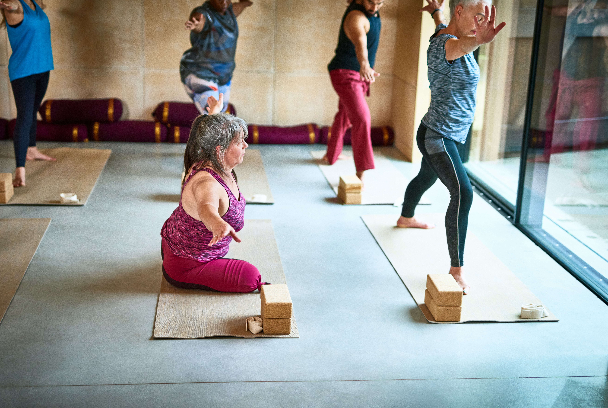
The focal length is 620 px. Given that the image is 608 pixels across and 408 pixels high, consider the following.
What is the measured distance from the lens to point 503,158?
496cm

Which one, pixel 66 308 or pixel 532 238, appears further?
pixel 532 238

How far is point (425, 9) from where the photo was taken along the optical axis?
375cm

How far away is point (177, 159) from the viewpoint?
5688 mm

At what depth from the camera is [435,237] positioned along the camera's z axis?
3965mm

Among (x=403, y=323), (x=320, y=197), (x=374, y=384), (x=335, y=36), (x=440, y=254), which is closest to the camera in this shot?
(x=374, y=384)

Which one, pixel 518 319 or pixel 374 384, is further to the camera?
pixel 518 319

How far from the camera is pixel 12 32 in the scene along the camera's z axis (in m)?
4.49

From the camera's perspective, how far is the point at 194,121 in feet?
9.53

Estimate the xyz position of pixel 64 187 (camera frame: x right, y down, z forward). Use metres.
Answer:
(-1.81, -0.12, 4.68)

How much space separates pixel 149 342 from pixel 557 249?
2549mm

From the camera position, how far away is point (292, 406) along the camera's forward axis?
2277 mm

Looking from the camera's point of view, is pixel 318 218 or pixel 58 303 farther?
pixel 318 218

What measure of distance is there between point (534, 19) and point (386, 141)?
2.48m

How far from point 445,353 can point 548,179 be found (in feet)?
6.20

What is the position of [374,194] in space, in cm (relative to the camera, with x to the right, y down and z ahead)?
(55, -8, 486)

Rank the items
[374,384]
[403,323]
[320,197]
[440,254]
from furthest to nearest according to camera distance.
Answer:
[320,197], [440,254], [403,323], [374,384]

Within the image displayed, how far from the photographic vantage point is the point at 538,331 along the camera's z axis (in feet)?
9.49

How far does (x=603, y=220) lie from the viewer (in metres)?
3.60

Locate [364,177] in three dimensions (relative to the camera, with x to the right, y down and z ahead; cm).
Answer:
(51, -22, 517)

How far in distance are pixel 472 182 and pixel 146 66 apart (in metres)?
3.47

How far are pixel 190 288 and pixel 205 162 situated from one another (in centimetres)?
67

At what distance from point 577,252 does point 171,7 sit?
4.50 metres
